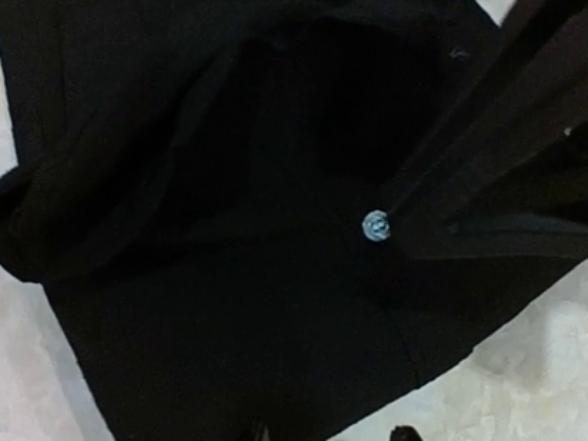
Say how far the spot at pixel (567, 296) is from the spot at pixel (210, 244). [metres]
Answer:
That's roughly 0.186 m.
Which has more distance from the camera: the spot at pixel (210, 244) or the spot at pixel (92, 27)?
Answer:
The spot at pixel (92, 27), by depth.
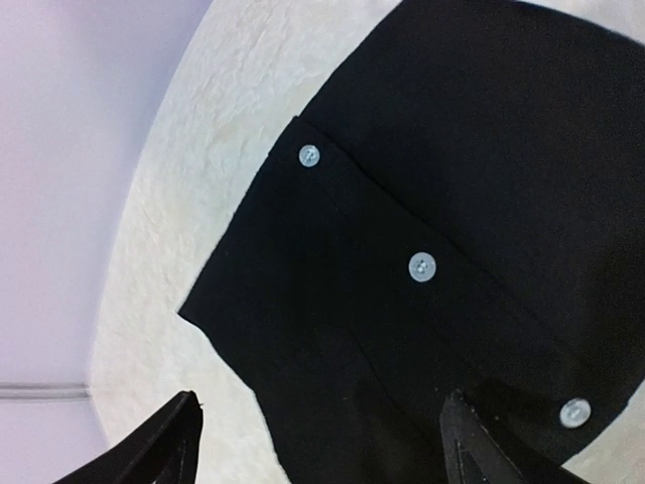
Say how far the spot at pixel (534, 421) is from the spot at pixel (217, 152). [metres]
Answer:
That's roughly 0.317 m.
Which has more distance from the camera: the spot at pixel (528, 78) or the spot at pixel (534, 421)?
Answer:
The spot at pixel (528, 78), by depth.
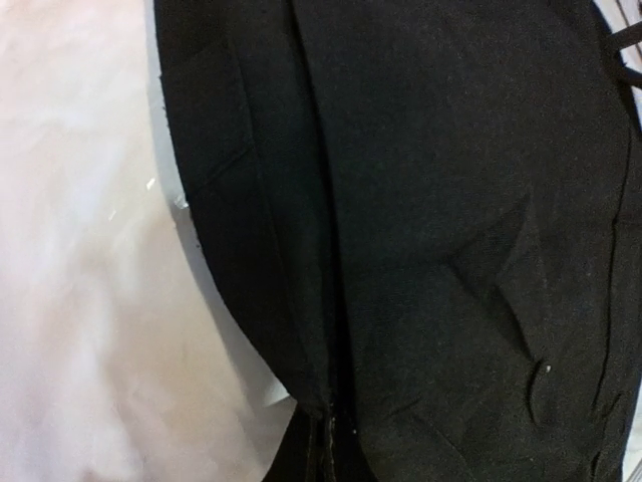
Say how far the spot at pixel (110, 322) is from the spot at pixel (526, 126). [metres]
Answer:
That's roughly 0.162 m.
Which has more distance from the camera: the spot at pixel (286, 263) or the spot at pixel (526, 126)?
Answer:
The spot at pixel (526, 126), by depth.
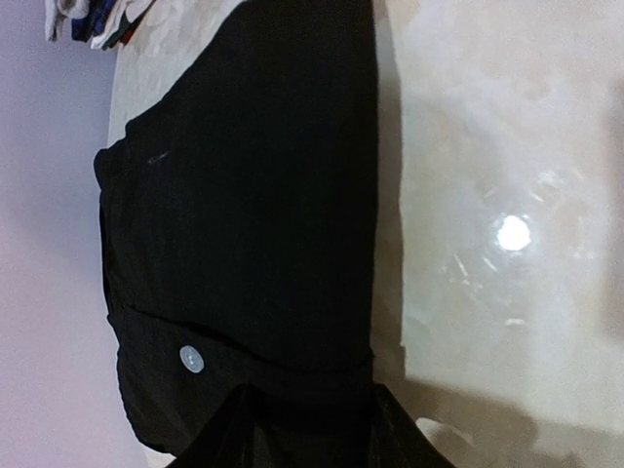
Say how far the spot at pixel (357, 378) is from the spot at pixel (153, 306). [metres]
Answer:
That's roughly 0.108 m.
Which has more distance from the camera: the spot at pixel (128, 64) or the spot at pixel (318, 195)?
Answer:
The spot at pixel (128, 64), by depth.
